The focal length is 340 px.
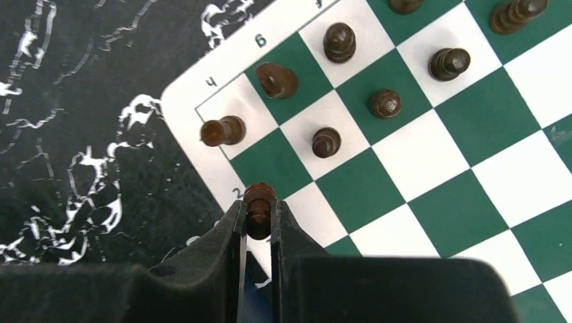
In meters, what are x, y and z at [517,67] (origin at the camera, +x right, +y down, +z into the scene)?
(0.112, -0.046, 0.169)

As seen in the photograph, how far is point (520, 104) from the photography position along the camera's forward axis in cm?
17.1

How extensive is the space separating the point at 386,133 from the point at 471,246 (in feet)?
0.251

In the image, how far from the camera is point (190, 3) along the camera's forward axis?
0.643 ft

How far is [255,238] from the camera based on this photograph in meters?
0.135

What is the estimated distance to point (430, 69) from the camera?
172 millimetres

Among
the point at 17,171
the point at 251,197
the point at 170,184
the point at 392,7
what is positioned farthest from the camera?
the point at 17,171

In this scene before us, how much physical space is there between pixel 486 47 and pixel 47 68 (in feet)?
0.855

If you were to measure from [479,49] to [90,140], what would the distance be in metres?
0.235

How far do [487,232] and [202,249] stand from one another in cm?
16.1

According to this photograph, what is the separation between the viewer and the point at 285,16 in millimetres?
186

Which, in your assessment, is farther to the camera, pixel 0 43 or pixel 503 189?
pixel 0 43

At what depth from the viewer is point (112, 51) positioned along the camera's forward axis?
0.210 meters

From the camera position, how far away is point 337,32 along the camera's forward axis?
145mm

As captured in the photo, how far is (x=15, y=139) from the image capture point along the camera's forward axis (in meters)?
0.236

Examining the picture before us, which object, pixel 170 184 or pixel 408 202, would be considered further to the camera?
pixel 170 184

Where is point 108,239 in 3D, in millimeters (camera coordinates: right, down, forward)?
(-124, 55, 234)
